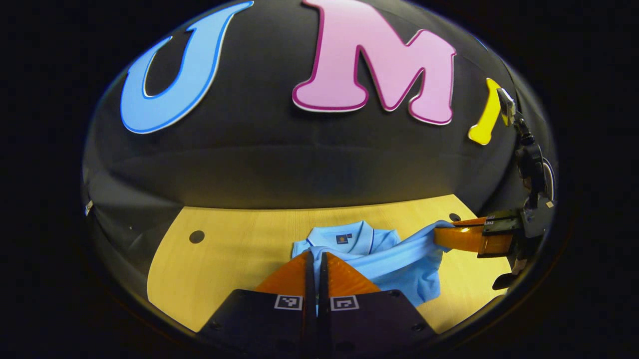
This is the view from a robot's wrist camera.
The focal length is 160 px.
camera distance the point at [238, 218] minus the point at [214, 184] ... 11 cm.
the table at [224, 249] camera range ... 33 cm.
closer: the point at [230, 108] or the point at [394, 126] ... The point at [230, 108].
camera proximity the point at [384, 109] vs the point at [386, 161] ... The point at [384, 109].
the point at [221, 219] depth estimate ... 42 cm.
